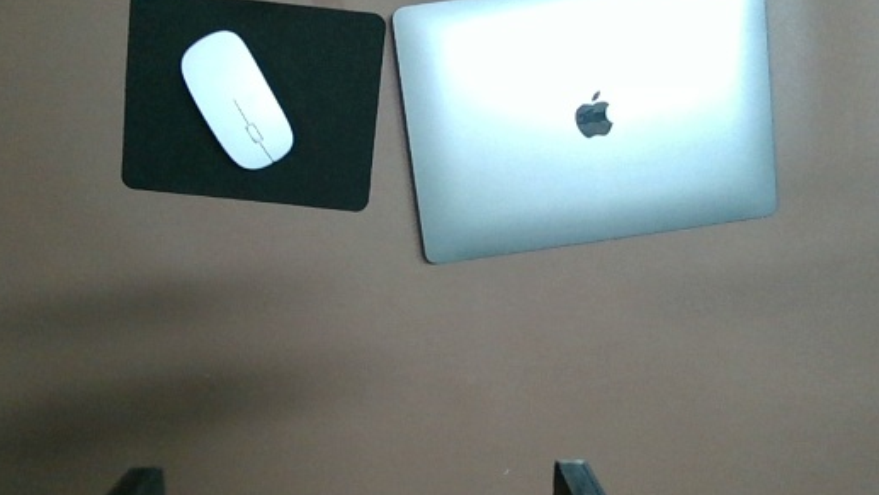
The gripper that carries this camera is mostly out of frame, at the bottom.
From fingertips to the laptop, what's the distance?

443mm

